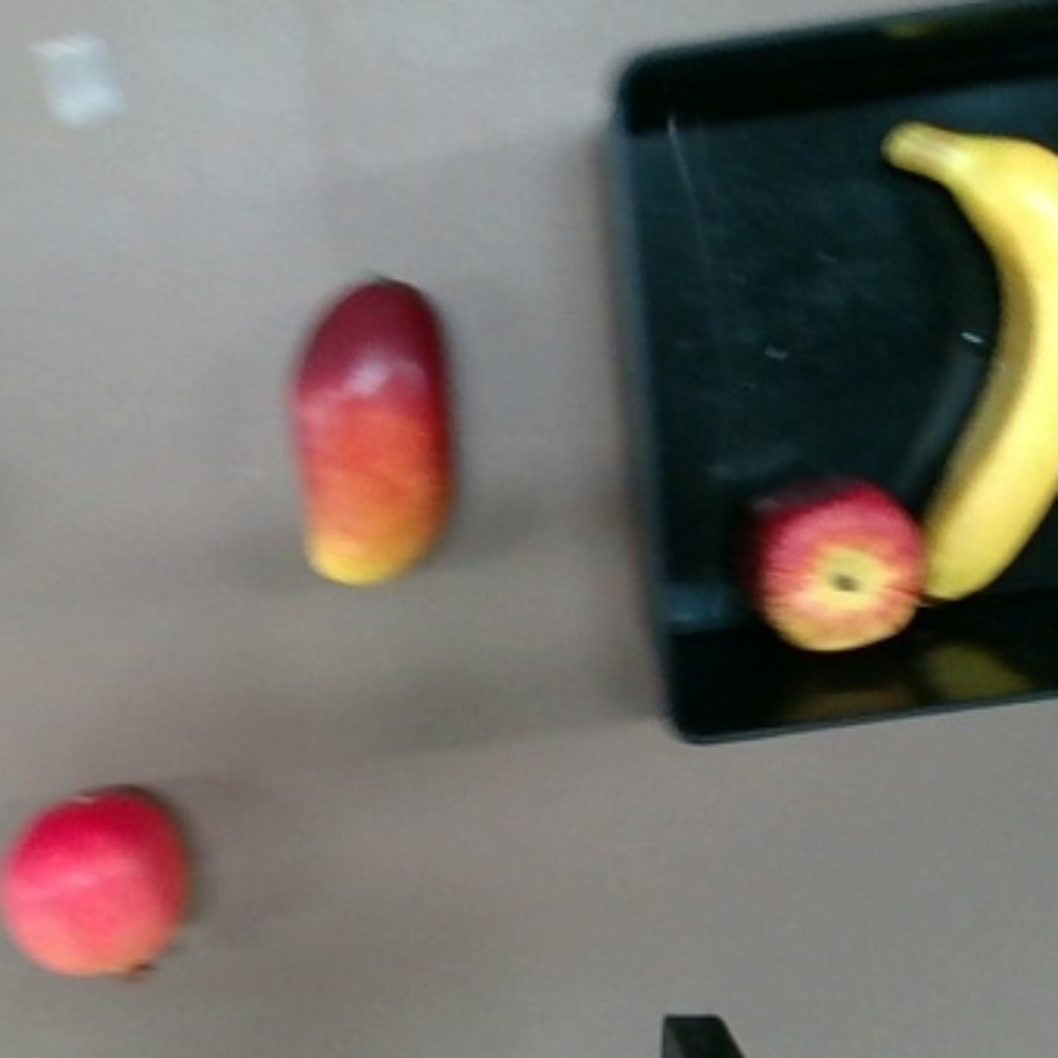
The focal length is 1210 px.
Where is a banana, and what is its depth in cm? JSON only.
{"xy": [1034, 206], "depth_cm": 45.5}
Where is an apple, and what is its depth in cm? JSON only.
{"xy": [832, 555], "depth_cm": 46.3}
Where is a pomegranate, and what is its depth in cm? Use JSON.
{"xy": [101, 875], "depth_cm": 50.2}
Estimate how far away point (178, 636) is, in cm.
53.7
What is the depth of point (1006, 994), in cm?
58.1
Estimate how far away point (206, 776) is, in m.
0.554
